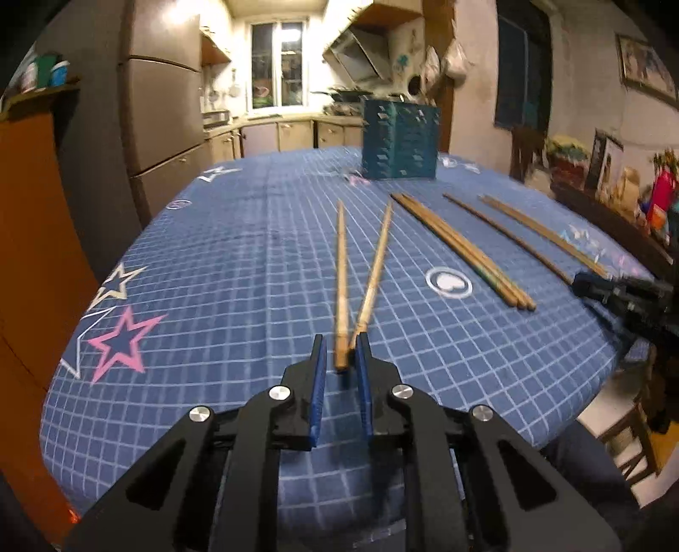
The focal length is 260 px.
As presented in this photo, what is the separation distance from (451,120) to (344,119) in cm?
63.8

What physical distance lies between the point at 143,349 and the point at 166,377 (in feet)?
0.110

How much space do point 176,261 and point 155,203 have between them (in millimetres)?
567

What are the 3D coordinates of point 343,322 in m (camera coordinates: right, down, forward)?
(0.001, 0.024, 0.147)

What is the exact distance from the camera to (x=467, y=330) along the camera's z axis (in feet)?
0.476

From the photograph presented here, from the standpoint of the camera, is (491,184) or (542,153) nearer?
(491,184)

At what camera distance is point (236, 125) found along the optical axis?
6.934ft

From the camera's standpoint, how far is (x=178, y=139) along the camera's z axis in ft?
2.189

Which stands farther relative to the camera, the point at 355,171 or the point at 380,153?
the point at 355,171

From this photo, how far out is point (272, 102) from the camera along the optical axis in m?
2.725

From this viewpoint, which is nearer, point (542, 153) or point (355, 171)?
point (355, 171)

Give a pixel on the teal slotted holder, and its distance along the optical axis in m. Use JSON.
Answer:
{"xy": [399, 142], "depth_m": 0.363}

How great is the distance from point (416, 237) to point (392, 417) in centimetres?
20.0

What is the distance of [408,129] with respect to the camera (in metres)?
0.353

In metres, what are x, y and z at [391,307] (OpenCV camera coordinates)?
(0.032, 0.017, 0.163)

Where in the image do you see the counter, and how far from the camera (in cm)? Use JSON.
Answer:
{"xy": [221, 272], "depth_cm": 19.4}

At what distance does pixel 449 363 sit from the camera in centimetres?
12.6

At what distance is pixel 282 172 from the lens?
0.457m

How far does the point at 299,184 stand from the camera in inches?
14.90
